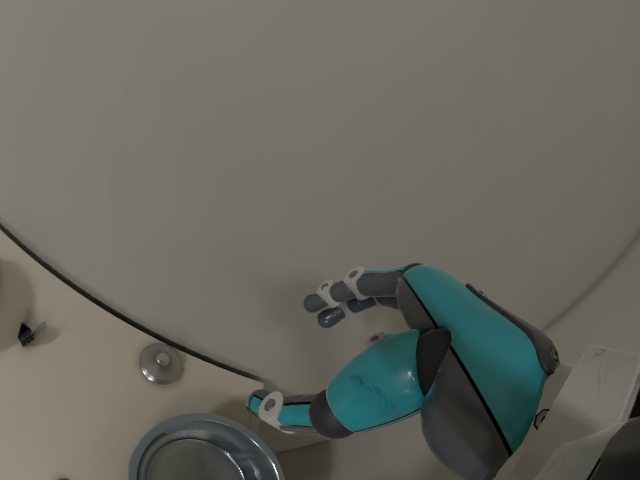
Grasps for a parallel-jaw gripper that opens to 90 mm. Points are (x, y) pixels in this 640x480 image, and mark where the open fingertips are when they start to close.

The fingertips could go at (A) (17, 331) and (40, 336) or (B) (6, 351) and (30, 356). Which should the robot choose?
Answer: A

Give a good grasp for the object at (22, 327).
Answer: [[15, 339], [40, 336]]

